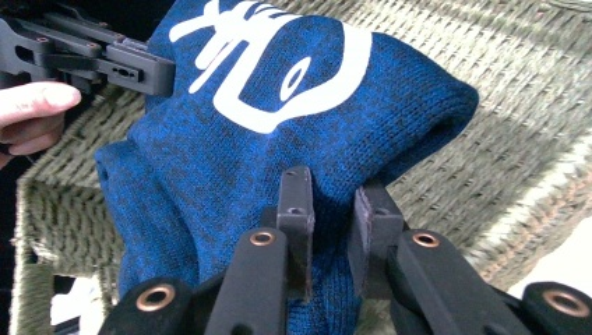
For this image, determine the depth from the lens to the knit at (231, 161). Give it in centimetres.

12.0 cm

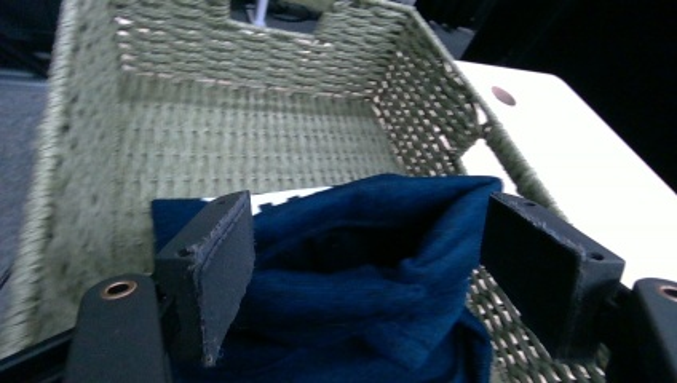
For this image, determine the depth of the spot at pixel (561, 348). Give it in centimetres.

7.2 cm

